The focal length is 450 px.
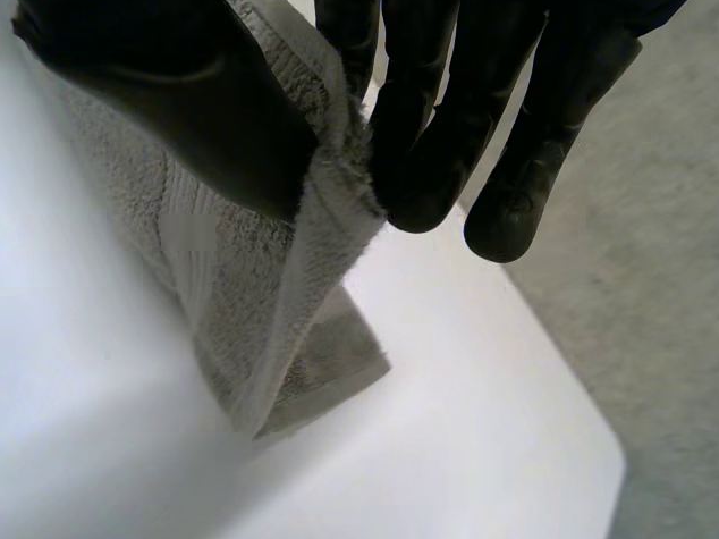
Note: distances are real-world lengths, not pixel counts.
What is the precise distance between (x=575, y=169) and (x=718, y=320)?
0.270m

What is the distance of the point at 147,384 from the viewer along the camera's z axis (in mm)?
280

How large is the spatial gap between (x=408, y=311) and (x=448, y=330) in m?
0.064

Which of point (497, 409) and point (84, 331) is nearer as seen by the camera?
point (84, 331)

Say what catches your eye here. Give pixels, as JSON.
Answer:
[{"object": "towel", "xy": [247, 292]}]

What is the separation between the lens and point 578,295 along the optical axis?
676 mm

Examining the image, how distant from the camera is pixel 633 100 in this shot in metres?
0.594

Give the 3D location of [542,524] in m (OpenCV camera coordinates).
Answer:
(0.187, 0.261, 0.456)

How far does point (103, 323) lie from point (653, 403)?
2.298ft

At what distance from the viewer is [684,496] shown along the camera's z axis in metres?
0.632

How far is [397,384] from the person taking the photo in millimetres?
425

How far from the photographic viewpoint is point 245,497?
0.285m

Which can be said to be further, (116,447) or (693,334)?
(693,334)

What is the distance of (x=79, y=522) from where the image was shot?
0.230m

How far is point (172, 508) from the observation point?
0.844 ft

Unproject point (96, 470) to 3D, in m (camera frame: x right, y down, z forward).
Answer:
(-0.145, 0.111, 0.245)

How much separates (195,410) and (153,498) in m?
0.055
